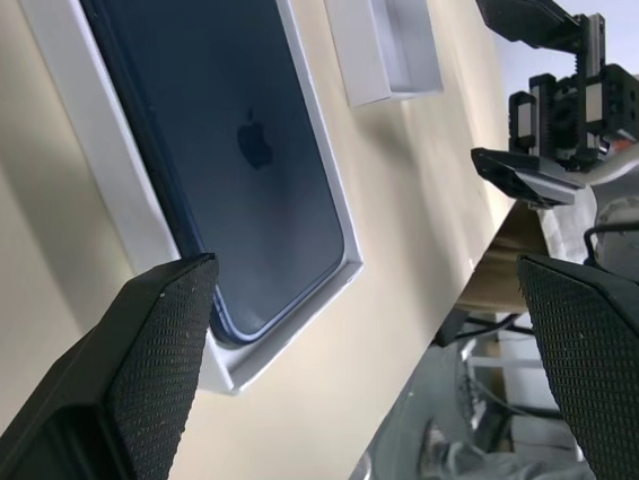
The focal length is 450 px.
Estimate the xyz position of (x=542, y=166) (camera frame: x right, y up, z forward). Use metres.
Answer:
(0.108, 0.036, 0.211)

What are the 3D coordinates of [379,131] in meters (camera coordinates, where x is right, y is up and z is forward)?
(0.037, 0.066, 0.270)

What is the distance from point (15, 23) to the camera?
0.342 feet

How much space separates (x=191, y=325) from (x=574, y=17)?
243 millimetres

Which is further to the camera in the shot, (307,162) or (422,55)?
(422,55)

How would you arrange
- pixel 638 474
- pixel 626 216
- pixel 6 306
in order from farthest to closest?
pixel 626 216 > pixel 6 306 > pixel 638 474

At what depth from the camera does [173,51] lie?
0.120 m

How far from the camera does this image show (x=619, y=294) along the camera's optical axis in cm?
7.1

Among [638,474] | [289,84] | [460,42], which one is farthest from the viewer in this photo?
[460,42]

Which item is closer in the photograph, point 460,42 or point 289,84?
point 289,84

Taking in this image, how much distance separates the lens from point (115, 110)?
106 mm

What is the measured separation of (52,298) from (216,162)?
55 millimetres

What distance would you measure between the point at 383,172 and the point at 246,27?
139mm

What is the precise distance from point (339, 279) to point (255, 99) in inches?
3.09

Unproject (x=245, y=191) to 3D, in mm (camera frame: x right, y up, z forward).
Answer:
(-23, 15, 139)

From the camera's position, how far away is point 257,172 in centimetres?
14.6

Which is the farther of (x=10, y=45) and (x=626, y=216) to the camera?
(x=626, y=216)

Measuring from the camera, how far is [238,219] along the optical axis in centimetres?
13.6

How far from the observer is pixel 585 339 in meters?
0.075

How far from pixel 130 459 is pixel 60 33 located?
0.316 ft

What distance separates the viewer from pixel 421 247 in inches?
12.19

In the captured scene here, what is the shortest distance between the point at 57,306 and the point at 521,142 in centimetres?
23.7

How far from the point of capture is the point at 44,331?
0.352ft
